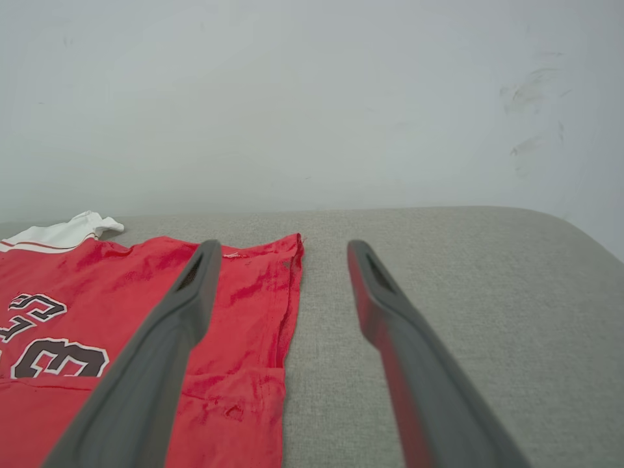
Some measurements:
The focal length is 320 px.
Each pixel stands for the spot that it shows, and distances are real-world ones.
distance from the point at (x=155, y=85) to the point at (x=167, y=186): 192 millimeters.
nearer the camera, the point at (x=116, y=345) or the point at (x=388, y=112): The point at (x=116, y=345).
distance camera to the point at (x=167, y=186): 619 millimeters.
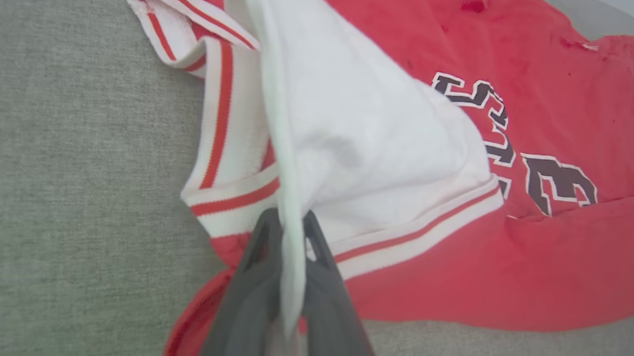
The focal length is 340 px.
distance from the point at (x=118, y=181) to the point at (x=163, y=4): 90 millimeters.
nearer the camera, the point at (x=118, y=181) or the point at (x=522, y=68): The point at (x=118, y=181).
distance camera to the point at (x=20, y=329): 104 millimeters.
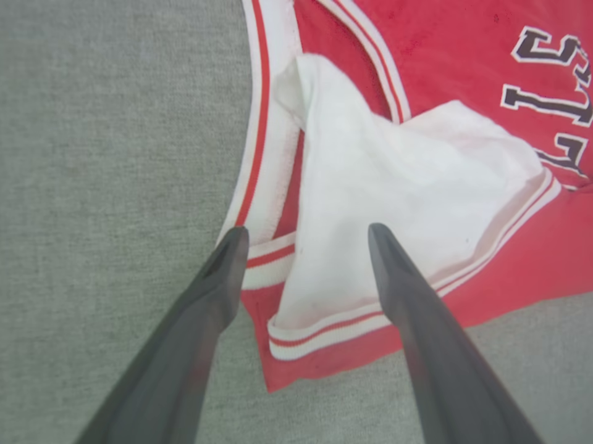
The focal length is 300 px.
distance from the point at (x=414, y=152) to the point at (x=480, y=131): 44 millimeters.
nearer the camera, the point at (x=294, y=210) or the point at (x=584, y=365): The point at (x=294, y=210).
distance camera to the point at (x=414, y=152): 129 millimeters.
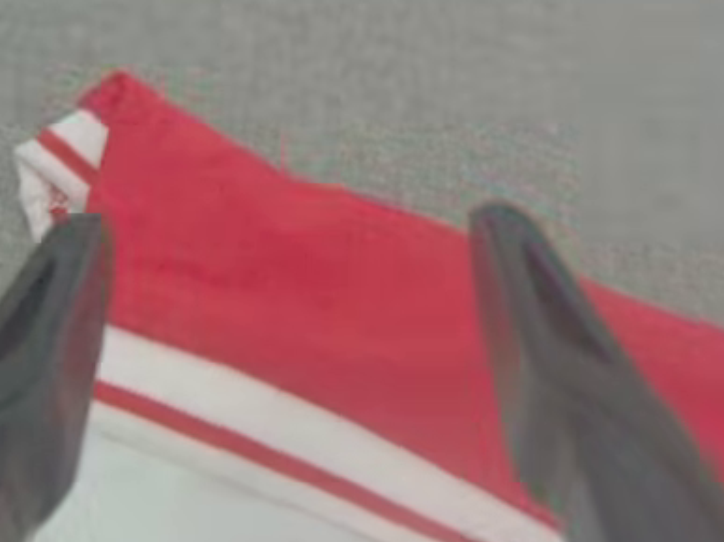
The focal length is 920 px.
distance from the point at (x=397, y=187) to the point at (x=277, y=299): 48 millimeters.
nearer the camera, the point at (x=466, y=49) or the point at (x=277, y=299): The point at (x=277, y=299).
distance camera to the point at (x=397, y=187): 235 millimeters.
